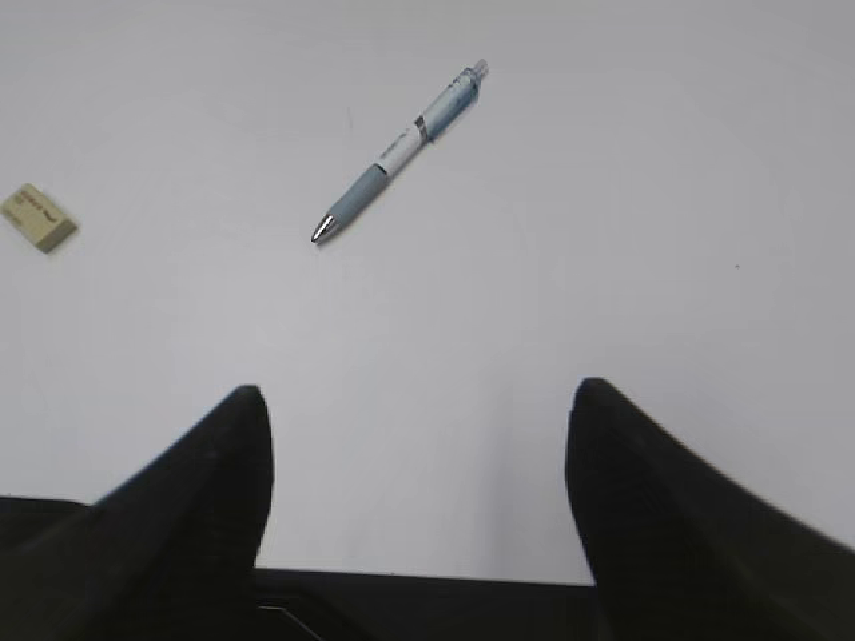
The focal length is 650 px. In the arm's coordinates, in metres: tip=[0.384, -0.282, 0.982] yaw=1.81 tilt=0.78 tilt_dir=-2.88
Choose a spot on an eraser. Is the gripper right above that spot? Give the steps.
Eraser: pixel (28, 207)
Going straight down, the gripper lands at: (428, 494)
Gap right in the picture ≈ -0.201 m
Gap up in the picture ≈ 0.143 m
Picture right, in the arm's axes = (cos(yaw), sin(yaw)) = (cos(1.81), sin(1.81)) = (-0.237, 0.972)
Picture up, in the arm's axes = (-sin(yaw), cos(yaw)) = (-0.972, -0.237)
Move = gap right × picture right + gap up × picture up = -0.201 × (-0.237, 0.972) + 0.143 × (-0.972, -0.237) = (-0.091, -0.229) m
Target = tip + move = (0.384, -0.282) + (-0.091, -0.229) = (0.293, -0.511) m
Distance to move = √((-0.091)² + (-0.229)²) = 0.246 m
Lined up (within 0.02 m)? 0.246 ≥ 0.02, so no
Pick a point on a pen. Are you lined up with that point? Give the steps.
Pen: pixel (461, 92)
Going straight down, the gripper lands at: (428, 494)
Gap right in the picture ≈ 0.022 m
Gap up in the picture ≈ 0.212 m
Picture right, in the arm's axes = (cos(yaw), sin(yaw)) = (cos(1.81), sin(1.81)) = (-0.237, 0.972)
Picture up, in the arm's axes = (-sin(yaw), cos(yaw)) = (-0.972, -0.237)
Move = gap right × picture right + gap up × picture up = 0.022 × (-0.237, 0.972) + 0.212 × (-0.972, -0.237) = (-0.211, -0.029) m
Target = tip + move = (0.384, -0.282) + (-0.211, -0.029) = (0.173, -0.311) m
Distance to move = √((-0.211)² + (-0.029)²) = 0.213 m
Lined up (within 0.02 m)? 0.213 ≥ 0.02, so no
